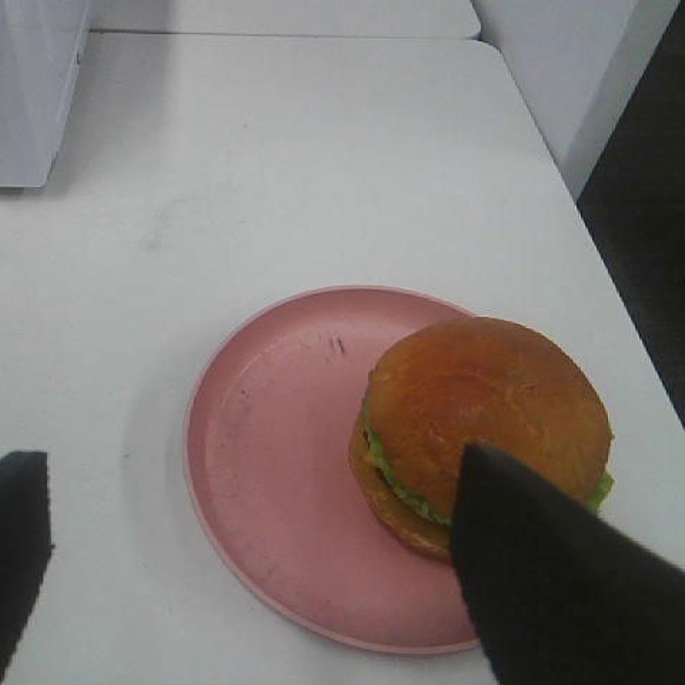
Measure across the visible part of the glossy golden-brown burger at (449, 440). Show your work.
Physical size ≈ 12.0 cm
Edges: (354, 473), (594, 391)
Size in pixels = sqrt((594 - 354)^2 + (473 - 391)^2) = 254 px
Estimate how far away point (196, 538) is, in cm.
36.6
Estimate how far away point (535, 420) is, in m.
0.30
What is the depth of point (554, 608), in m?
0.09
